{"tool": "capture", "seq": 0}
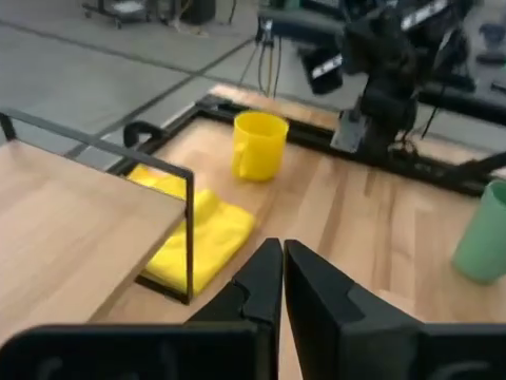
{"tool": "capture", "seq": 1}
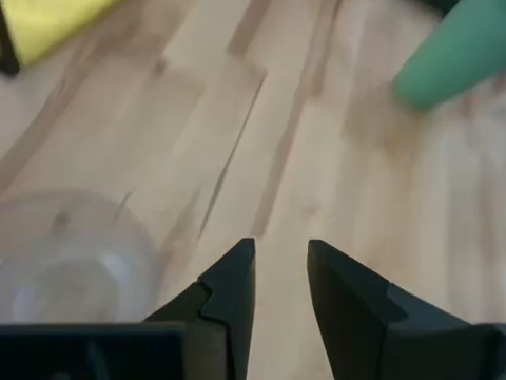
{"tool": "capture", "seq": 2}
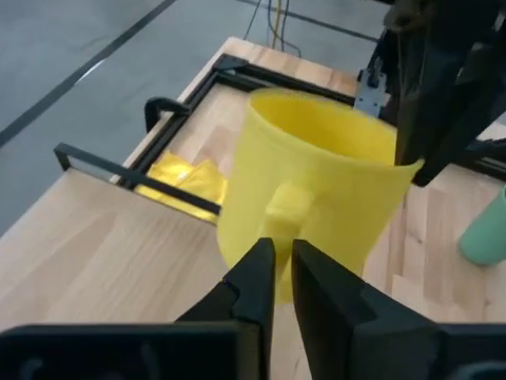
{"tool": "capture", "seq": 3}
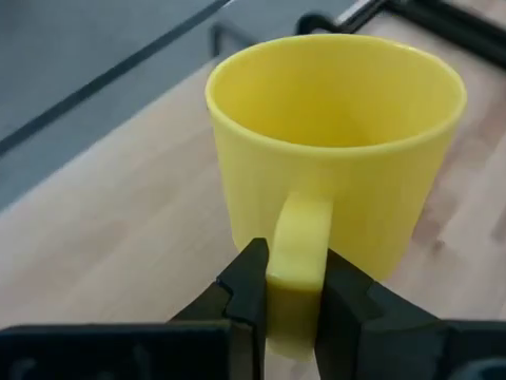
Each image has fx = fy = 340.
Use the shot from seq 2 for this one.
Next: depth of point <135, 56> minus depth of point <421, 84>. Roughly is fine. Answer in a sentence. Point <135, 56> is more remote from the camera than point <421, 84> by 2.0 m.
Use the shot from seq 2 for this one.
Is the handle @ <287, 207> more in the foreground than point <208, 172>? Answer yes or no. yes
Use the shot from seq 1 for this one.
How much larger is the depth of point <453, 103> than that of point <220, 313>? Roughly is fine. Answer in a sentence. The depth offset of point <453, 103> relative to point <220, 313> is 0.4 m.
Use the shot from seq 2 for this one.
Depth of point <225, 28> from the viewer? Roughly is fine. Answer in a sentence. The distance from the camera to point <225, 28> is 2.5 m.
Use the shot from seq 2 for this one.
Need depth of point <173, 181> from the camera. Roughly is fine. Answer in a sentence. Seen from the camera, point <173, 181> lies at a depth of 0.5 m.
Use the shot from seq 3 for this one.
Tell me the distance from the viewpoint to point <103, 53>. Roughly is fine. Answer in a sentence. The depth of point <103, 53> is 1.7 m.
